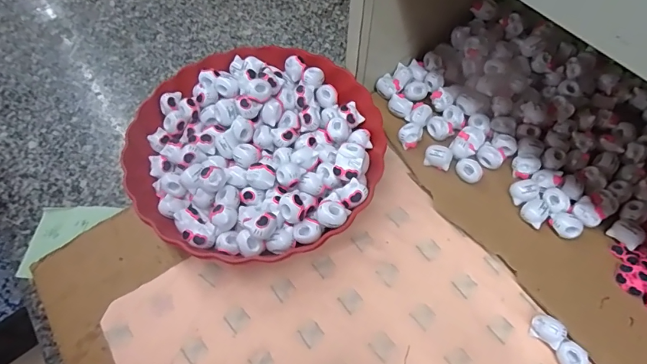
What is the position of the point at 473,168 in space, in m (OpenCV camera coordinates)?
(0.142, -0.013, 0.396)

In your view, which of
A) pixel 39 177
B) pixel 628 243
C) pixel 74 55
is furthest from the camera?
pixel 74 55

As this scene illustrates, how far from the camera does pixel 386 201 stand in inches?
16.38

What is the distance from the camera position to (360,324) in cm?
35.8

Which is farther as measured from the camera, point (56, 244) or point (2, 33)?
point (2, 33)

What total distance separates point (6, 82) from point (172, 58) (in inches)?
7.60

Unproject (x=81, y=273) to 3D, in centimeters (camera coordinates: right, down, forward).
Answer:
(-22.2, 8.3, 38.1)

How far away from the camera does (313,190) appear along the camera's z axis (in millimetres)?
369

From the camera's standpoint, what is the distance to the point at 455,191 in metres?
0.400

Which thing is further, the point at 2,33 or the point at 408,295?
the point at 2,33

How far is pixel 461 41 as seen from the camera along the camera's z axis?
45.7 centimetres

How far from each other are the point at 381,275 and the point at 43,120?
40.9cm

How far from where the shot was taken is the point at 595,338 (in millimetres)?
337

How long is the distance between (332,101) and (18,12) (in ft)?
1.471

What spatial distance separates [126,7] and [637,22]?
1.902ft

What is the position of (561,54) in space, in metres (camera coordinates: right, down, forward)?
(0.257, -0.138, 0.451)

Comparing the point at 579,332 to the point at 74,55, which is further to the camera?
the point at 74,55

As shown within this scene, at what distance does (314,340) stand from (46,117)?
38.7 cm

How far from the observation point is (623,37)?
0.662 ft

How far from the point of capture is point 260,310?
1.192 feet

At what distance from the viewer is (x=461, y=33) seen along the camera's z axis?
455 mm

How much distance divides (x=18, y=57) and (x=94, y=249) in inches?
11.90

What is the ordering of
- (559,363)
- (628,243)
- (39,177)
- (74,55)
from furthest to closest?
(74,55)
(39,177)
(628,243)
(559,363)
